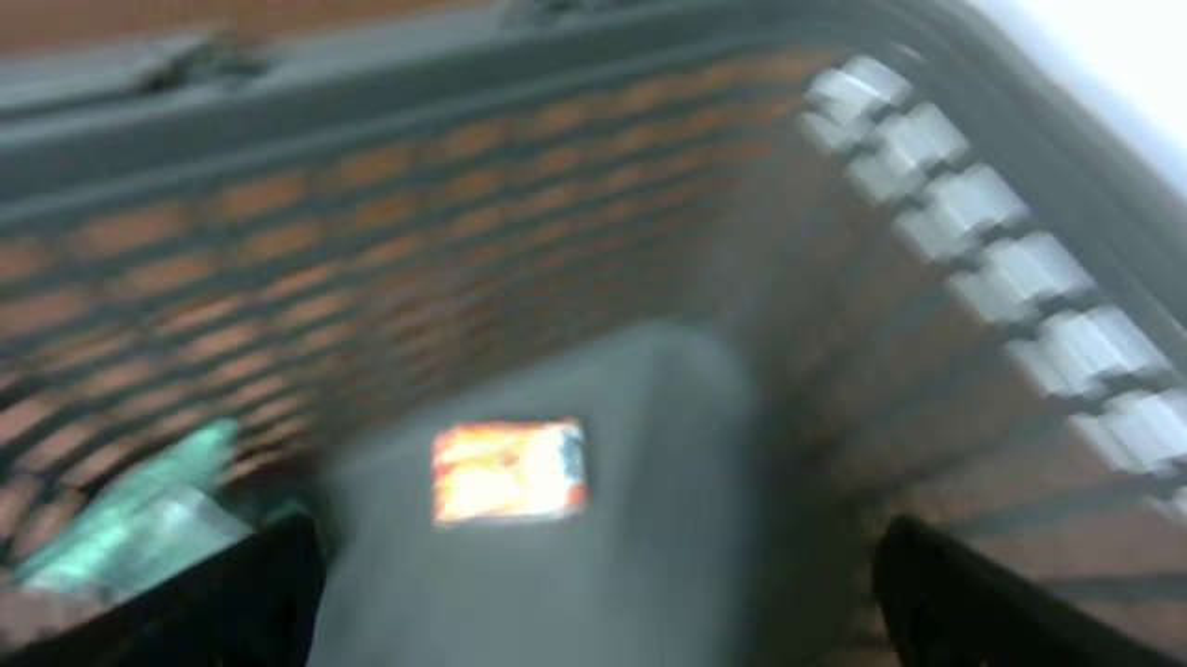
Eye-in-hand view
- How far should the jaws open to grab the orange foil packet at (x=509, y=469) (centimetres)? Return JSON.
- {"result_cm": 5.4}
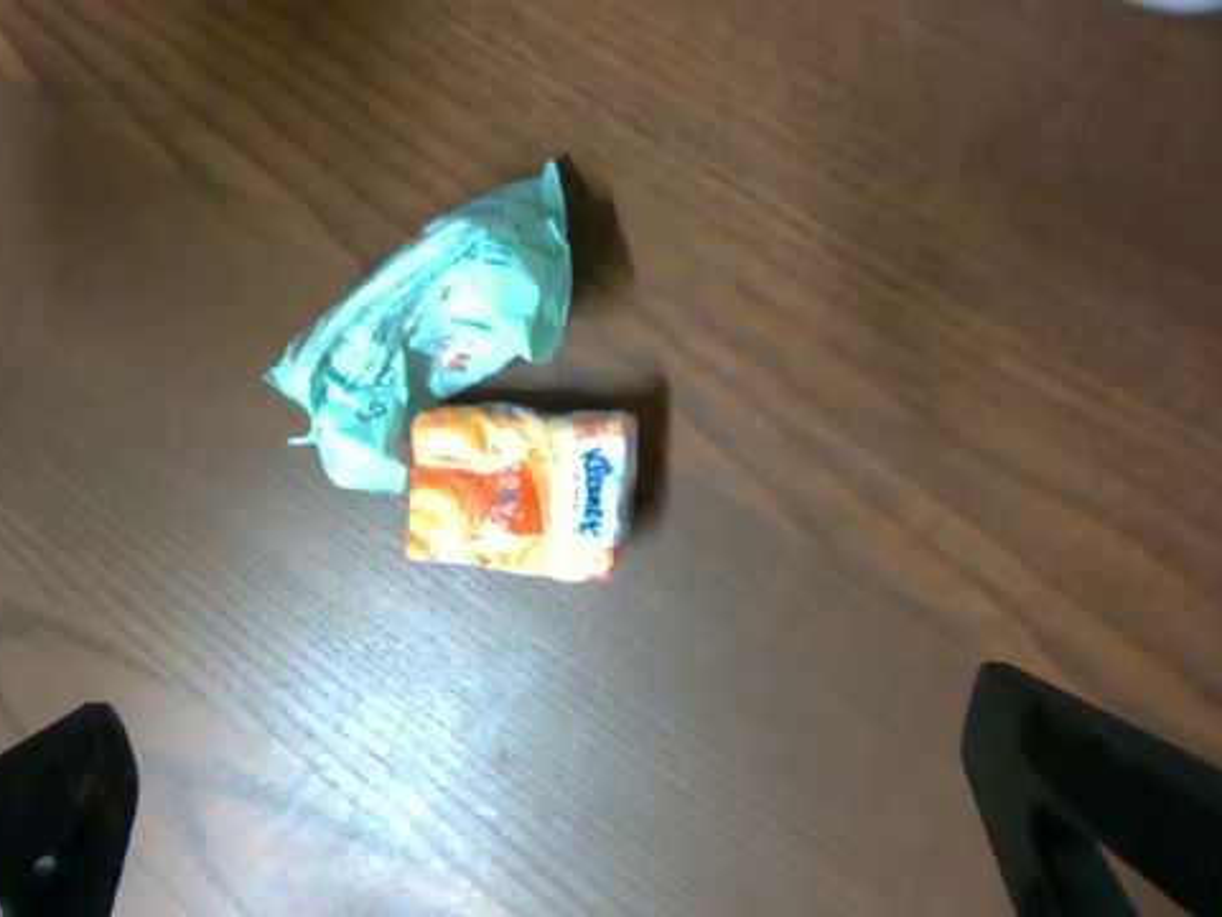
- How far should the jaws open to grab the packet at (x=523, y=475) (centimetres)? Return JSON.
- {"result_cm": 7.0}
